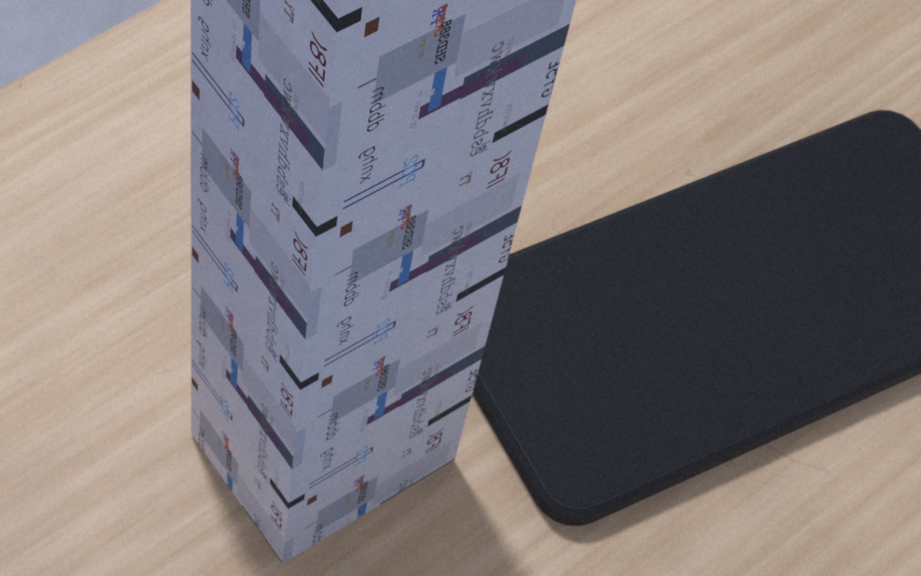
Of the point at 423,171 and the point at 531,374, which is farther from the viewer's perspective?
the point at 531,374

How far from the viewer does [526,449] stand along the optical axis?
0.465 m

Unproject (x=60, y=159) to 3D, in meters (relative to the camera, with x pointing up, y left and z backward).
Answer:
(0.033, 0.103, -0.501)

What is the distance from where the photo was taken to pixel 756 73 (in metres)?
0.543

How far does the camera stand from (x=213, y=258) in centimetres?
38.5

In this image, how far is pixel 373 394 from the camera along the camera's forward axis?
404 mm

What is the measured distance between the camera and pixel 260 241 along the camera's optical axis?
356mm

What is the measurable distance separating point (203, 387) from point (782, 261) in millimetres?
157

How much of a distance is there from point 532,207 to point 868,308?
0.295ft

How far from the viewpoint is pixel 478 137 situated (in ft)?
1.114

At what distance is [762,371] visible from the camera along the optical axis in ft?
1.588

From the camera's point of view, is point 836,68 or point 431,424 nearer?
point 431,424

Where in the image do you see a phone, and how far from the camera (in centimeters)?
(709,319), 49.0 centimeters

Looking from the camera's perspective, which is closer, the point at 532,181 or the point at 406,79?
the point at 406,79

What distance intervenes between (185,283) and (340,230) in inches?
6.31

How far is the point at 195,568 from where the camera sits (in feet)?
1.473

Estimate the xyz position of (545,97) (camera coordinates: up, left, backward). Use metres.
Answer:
(0.033, -0.015, -0.344)

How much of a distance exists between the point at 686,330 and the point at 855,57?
11.2 centimetres
